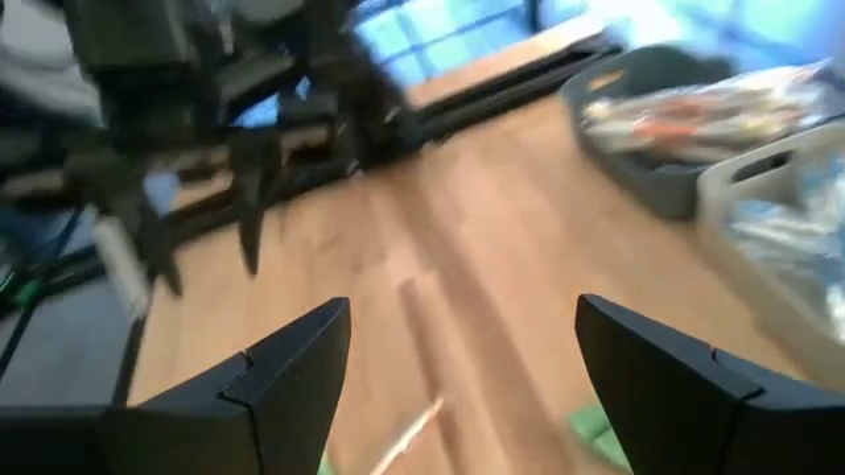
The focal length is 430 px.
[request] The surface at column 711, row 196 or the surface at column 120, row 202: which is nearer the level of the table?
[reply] the surface at column 711, row 196
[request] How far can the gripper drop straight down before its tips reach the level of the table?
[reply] approx. 26.7 centimetres
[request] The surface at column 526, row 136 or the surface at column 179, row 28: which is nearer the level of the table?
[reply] the surface at column 526, row 136
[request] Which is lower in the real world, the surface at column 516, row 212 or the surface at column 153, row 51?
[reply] the surface at column 516, row 212
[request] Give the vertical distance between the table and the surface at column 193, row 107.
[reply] approx. 26.8 centimetres
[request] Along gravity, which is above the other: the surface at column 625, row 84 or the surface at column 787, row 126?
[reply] the surface at column 787, row 126
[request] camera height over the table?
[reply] approx. 36.0 centimetres
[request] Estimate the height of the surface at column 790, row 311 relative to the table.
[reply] approx. 4.2 centimetres
